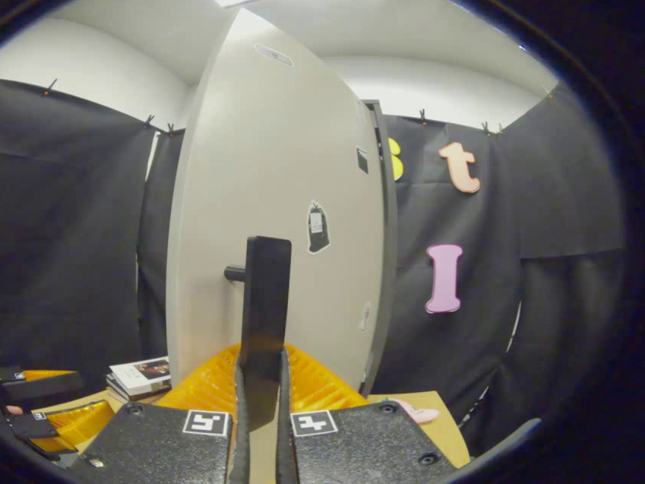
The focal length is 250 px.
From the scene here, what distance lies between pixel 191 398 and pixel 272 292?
0.249 ft

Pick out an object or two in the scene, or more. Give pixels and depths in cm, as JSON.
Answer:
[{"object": "cabinet door", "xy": [273, 200], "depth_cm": 18.1}]

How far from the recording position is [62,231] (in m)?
0.547

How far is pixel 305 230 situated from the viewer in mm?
210

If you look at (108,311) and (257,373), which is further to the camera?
(108,311)

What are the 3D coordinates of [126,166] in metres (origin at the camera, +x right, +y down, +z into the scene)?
(-0.857, -0.419, 0.790)

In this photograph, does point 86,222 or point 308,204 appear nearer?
point 308,204

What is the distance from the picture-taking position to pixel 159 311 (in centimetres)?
81.4

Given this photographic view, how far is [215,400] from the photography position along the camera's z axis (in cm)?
7.6

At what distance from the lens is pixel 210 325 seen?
0.406 feet

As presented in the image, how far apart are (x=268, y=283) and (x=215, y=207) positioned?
2.46 inches

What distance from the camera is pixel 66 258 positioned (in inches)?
22.08

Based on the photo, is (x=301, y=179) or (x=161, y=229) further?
(x=161, y=229)

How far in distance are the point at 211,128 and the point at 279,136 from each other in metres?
0.070

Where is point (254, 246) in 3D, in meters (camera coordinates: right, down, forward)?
(-0.034, 0.003, 0.121)

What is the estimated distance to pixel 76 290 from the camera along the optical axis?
22.81 inches

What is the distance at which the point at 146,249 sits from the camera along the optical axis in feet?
2.725

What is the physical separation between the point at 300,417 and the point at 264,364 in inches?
2.48
